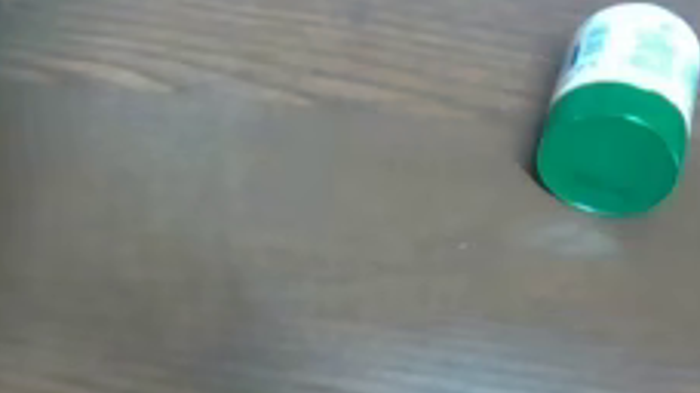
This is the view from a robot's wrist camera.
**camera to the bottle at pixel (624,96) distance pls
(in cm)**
45 centimetres

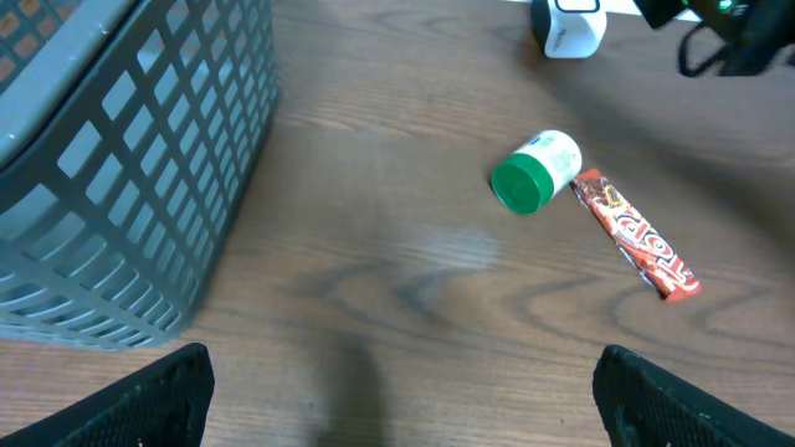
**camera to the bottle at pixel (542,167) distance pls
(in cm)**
42 centimetres

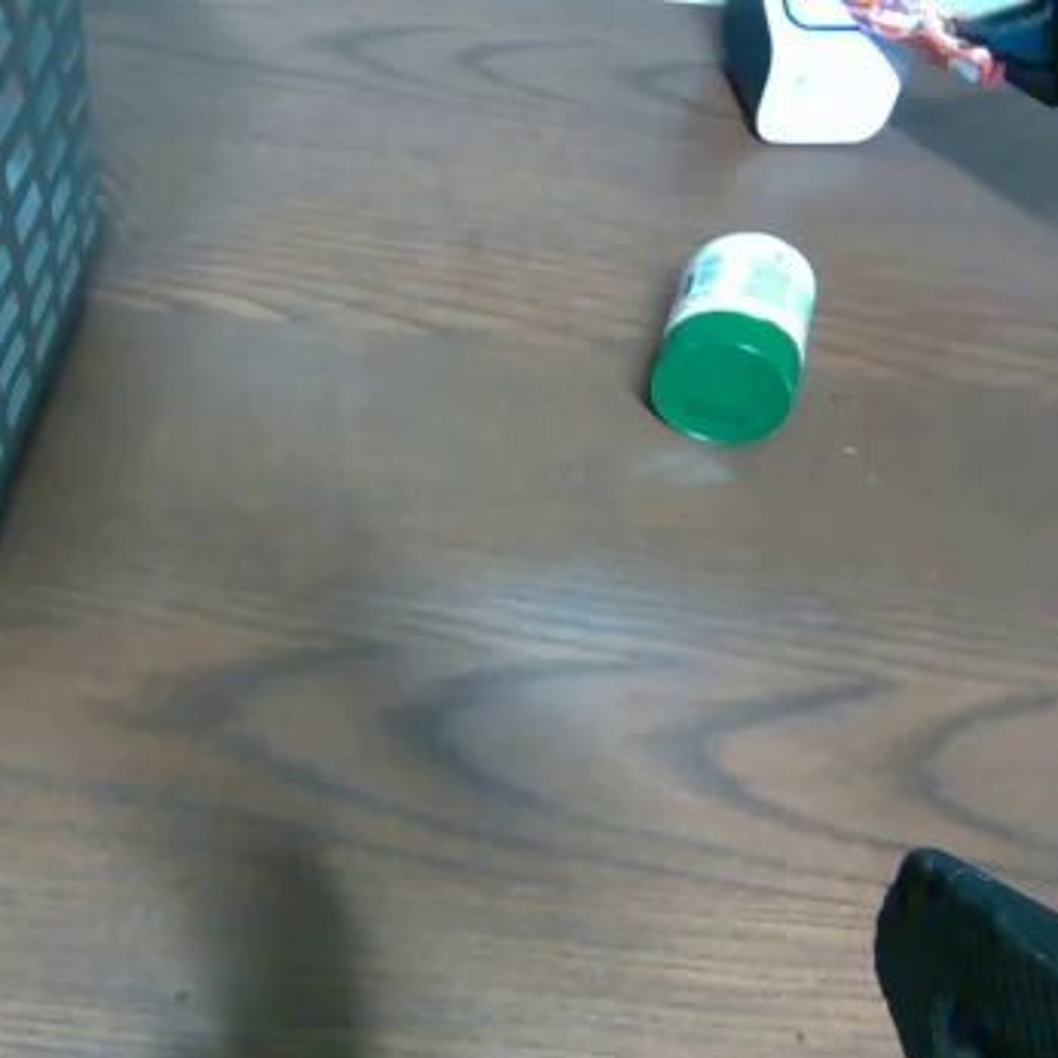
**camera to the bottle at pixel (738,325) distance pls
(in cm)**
45 centimetres

